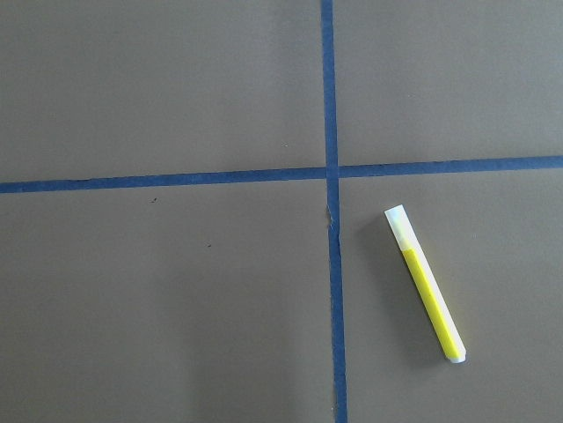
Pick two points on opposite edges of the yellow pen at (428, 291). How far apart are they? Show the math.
Actual span ≈ 13.3 cm
Opposite edges: (393, 208), (460, 363)
Apparent span = √((460 - 393)² + (363 - 208)²) = 169 px
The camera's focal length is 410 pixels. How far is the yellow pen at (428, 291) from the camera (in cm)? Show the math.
Depth = focal length × actual span / apparent span = 410 × 13.3 / 169 = 32.3 cm
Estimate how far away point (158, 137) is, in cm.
36.6
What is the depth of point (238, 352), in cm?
34.9
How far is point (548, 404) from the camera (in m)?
0.32
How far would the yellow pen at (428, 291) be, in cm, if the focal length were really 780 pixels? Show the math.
Depth = focal length × actual span / apparent span = 780 × 13.3 / 169 = 61.4 cm
